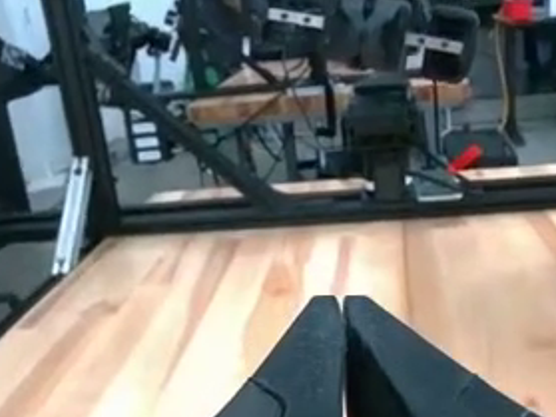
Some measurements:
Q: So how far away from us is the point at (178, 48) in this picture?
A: The point at (178, 48) has a depth from the camera of 2.388 metres.
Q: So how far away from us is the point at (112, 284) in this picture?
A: The point at (112, 284) has a depth from the camera of 0.694 metres.
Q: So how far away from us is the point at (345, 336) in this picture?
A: The point at (345, 336) has a depth from the camera of 0.089 metres.
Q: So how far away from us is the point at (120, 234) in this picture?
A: The point at (120, 234) has a depth from the camera of 0.846 metres.
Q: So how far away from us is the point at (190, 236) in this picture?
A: The point at (190, 236) has a depth from the camera of 0.814 metres.
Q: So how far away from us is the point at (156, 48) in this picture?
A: The point at (156, 48) has a depth from the camera of 2.223 metres.
